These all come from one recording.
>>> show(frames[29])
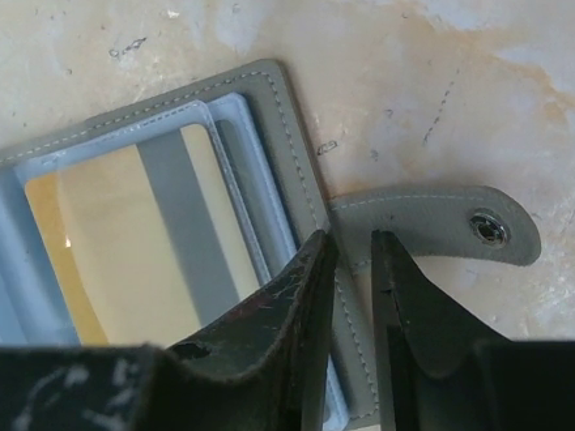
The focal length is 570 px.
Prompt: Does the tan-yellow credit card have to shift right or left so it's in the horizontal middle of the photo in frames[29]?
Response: right

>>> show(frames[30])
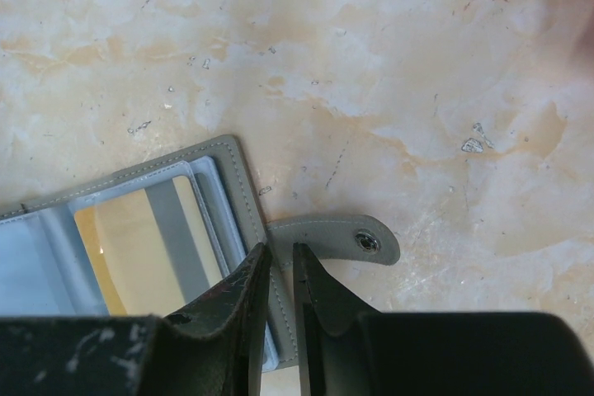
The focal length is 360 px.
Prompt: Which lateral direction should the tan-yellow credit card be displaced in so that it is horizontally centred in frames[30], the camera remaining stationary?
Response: right

